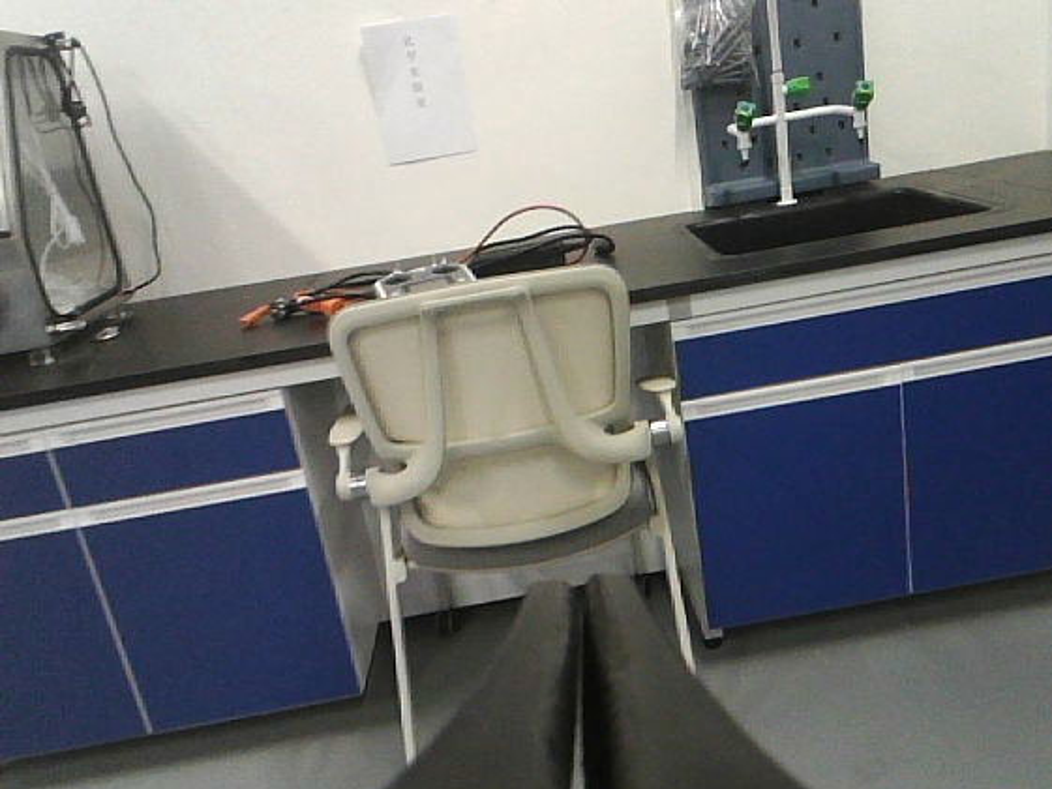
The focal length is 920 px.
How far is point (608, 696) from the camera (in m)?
0.090
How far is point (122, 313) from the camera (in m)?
1.991
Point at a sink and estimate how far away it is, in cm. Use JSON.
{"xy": [833, 214], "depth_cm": 190.0}
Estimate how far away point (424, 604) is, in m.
2.082
